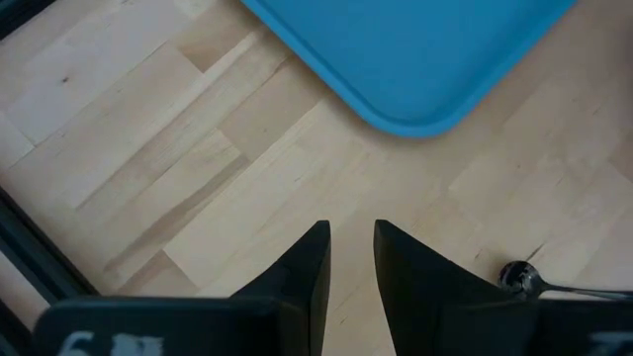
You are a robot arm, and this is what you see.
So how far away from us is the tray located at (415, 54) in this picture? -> Maybe 30.7 cm.
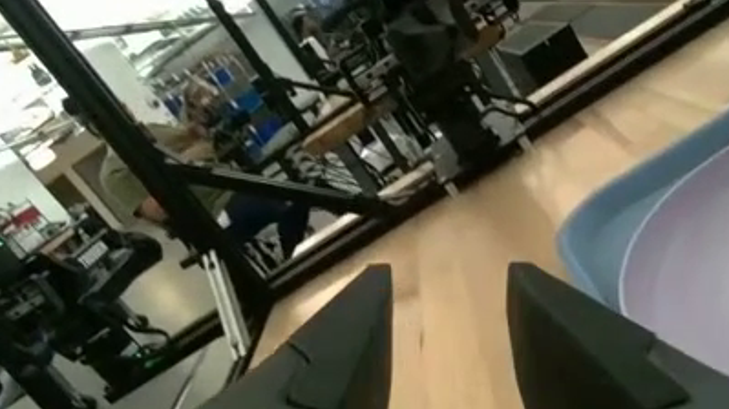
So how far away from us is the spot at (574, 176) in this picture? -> Maybe 59.1 cm.
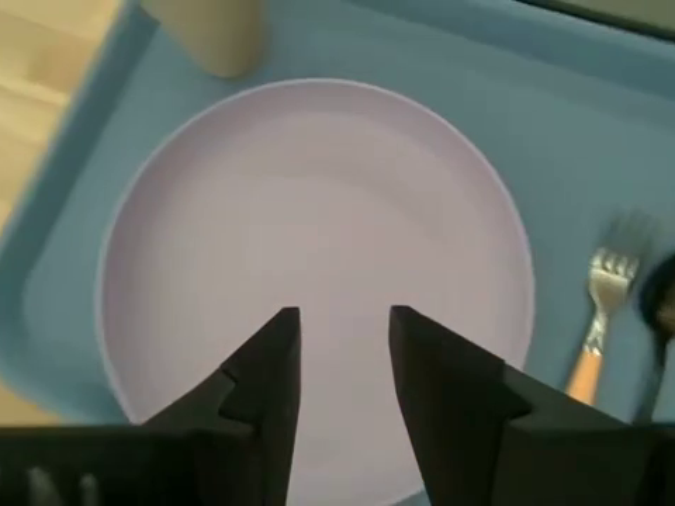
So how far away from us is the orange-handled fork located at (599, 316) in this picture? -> Maybe 27.6 cm.
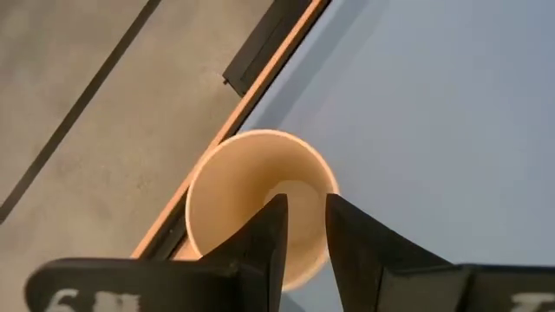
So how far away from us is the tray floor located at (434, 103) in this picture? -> Maybe 24.3 cm.
